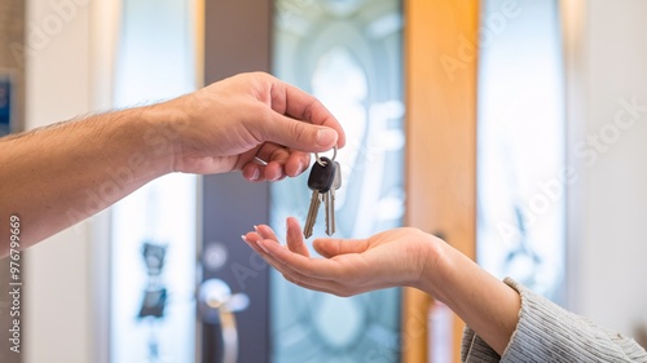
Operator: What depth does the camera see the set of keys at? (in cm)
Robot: 86.1 cm from the camera.
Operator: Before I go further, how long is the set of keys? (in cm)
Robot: I make the set of keys about 8.3 cm.
